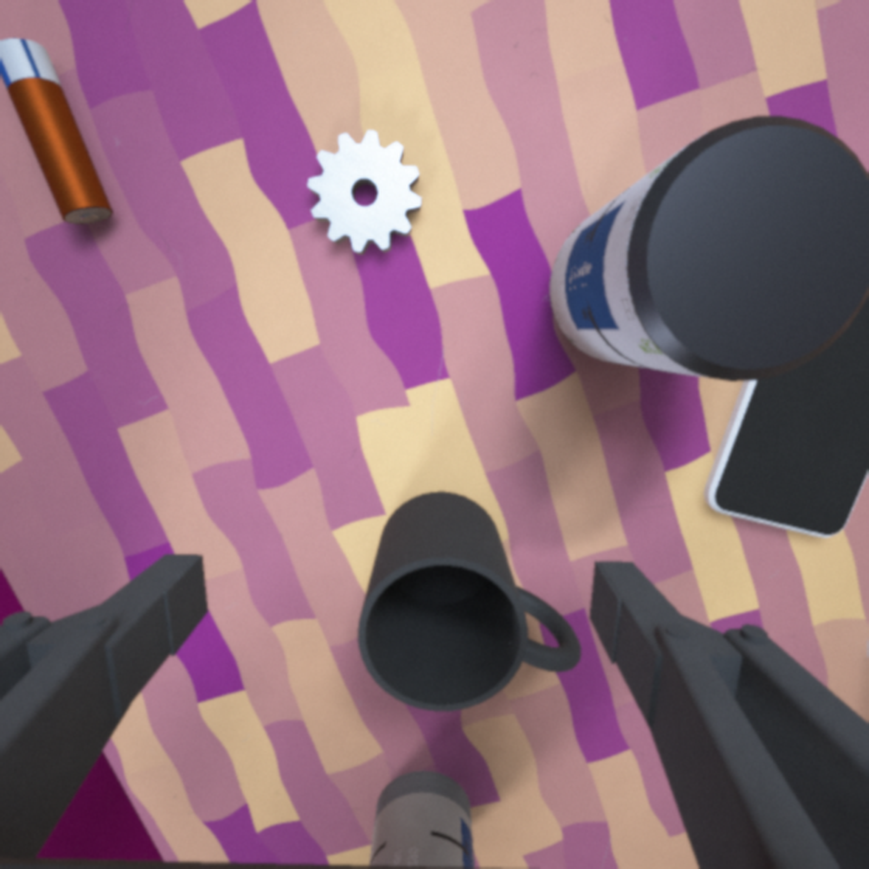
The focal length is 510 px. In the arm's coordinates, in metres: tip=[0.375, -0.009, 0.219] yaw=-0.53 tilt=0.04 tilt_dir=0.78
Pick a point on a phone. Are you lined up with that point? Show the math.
Phone: at (799, 441)
Going straight down, the gripper lands at: (415, 460)
Error right in the picture ≈ 0.196 m
Error up in the picture ≈ 0.015 m
Picture right, in the arm's axes = (cos(yaw), sin(yaw)) = (cos(-0.53), sin(-0.53)) = (0.863, -0.506)
Picture up, in the arm's axes = (-sin(yaw), cos(yaw)) = (0.506, 0.863)
Move = error right × picture right + error up × picture up = 0.196 × (0.863, -0.506) + 0.015 × (0.506, 0.863) = (0.177, -0.086) m
Goal = tip + move = (0.375, -0.009) + (0.177, -0.086) = (0.552, -0.095) m
Distance to move = √(0.177² + (-0.086)²) = 0.197 m
Lined up (within 0.02 m)? 0.197 ≥ 0.02, so no
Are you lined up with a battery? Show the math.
Battery: at (53, 132)
Going straight down, the gripper lands at: (415, 460)
Error right in the picture ≈ -0.156 m
Error up in the picture ≈ 0.150 m
Picture right, in the arm's axes = (cos(yaw), sin(yaw)) = (cos(-0.53), sin(-0.53)) = (0.863, -0.506)
Picture up, in the arm's axes = (-sin(yaw), cos(yaw)) = (0.506, 0.863)
Move = error right × picture right + error up × picture up = -0.156 × (0.863, -0.506) + 0.150 × (0.506, 0.863) = (-0.059, 0.208) m
Goal = tip + move = (0.375, -0.009) + (-0.059, 0.208) = (0.316, 0.199) m
Distance to move = √((-0.059)² + 0.208²) = 0.216 m
Lined up (within 0.02 m)? 0.216 ≥ 0.02, so no
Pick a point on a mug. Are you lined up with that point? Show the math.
Mug: at (450, 609)
Going straight down, the gripper lands at: (415, 460)
Error right in the picture ≈ 0.020 m
Error up in the picture ≈ -0.080 m
Picture right, in the arm's axes = (cos(yaw), sin(yaw)) = (cos(-0.53), sin(-0.53)) = (0.863, -0.506)
Picture up, in the arm's axes = (-sin(yaw), cos(yaw)) = (0.506, 0.863)
Move = error right × picture right + error up × picture up = 0.020 × (0.863, -0.506) + (-0.080) × (0.506, 0.863) = (-0.023, -0.079) m
Goal = tip + move = (0.375, -0.009) + (-0.023, -0.079) = (0.352, -0.088) m
Distance to move = √((-0.023)² + (-0.079)²) = 0.082 m
Lined up (within 0.02 m)? 0.082 ≥ 0.02, so no
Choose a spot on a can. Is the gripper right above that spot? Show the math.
Can: at (723, 256)
Going straight down, the gripper lands at: (415, 460)
Error right in the picture ≈ 0.091 m
Error up in the picture ≈ 0.089 m
Picture right, in the arm's axes = (cos(yaw), sin(yaw)) = (cos(-0.53), sin(-0.53)) = (0.863, -0.506)
Picture up, in the arm's axes = (-sin(yaw), cos(yaw)) = (0.506, 0.863)
Move = error right × picture right + error up × picture up = 0.091 × (0.863, -0.506) + 0.089 × (0.506, 0.863) = (0.124, 0.031) m
Goal = tip + move = (0.375, -0.009) + (0.124, 0.031) = (0.499, 0.022) m
Distance to move = √(0.124² + 0.031²) = 0.128 m
Lined up (within 0.02 m)? 0.128 ≥ 0.02, so no
